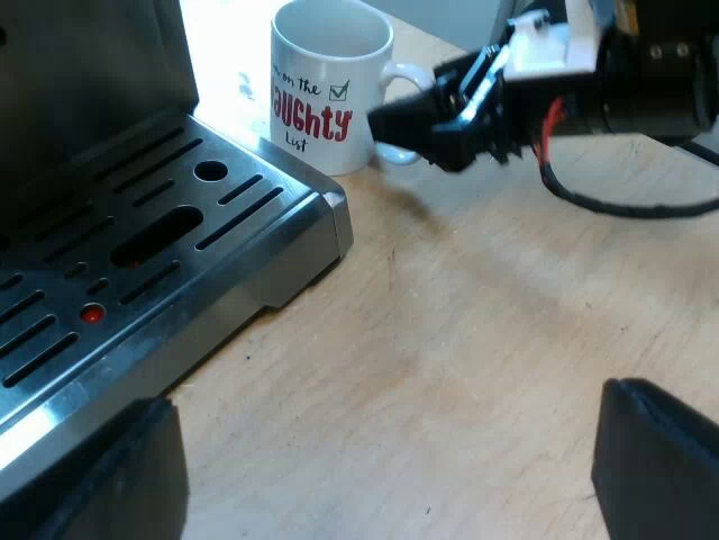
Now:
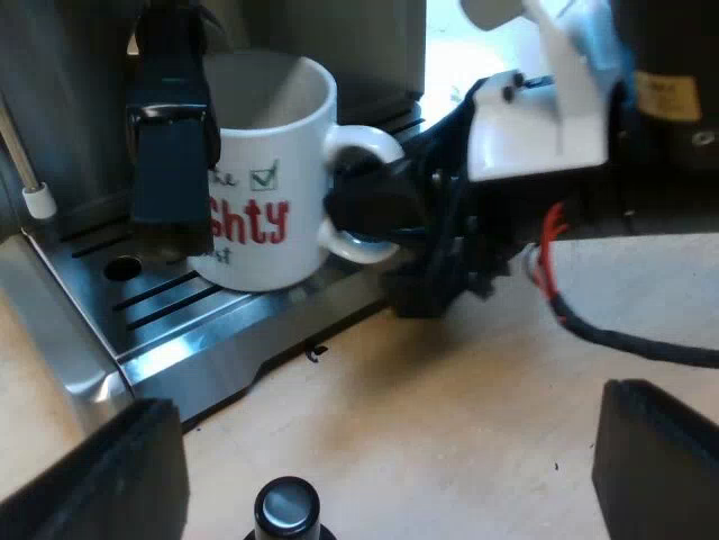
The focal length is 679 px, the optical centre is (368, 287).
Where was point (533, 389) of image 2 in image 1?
[360, 453]
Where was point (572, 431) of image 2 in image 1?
[406, 497]
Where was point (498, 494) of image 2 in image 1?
out of view
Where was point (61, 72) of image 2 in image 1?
out of view
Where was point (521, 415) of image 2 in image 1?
[350, 490]
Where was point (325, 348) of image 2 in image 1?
hidden
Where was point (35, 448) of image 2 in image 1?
out of view
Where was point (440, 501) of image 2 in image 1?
out of view
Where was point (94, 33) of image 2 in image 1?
out of view
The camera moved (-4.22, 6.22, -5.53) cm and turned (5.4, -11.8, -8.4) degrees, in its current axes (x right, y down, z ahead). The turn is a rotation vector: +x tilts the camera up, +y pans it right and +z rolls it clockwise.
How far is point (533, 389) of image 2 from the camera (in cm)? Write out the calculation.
In image 1: (360, 453)
Lens distortion: small
Corrected for the turn = (360, 453) rotated by (-5.4, 11.8, 8.4) degrees = (472, 533)
Disparity in y = 533 - 389 = 144 px
Pixels from centre = 533 - 287 = 246 px
Depth = (focal length * move down - pixels from centre * move ahead) / disparity = (679 * 6.22 - 246 * (-5.53)) / 144 = (4223.38 - (-1360.38)) / 144 = 5583.76 / 144 = 38.8 cm
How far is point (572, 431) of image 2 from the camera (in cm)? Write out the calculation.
In image 1: (406, 497)
Lens distortion: small
Corrected for the turn = (406, 497) rotated by (-5.4, 11.8, 8.4) degrees = (515, 591)
Disparity in y = 591 - 431 = 160 px
Pixels from centre = 591 - 287 = 304 px
Depth = (focal length * move down - pixels from centre * move ahead) / disparity = (679 * 6.22 - 304 * (-5.53)) / 160 = (4223.38 - (-1681.12)) / 160 = 5904.5 / 160 = 36.9 cm
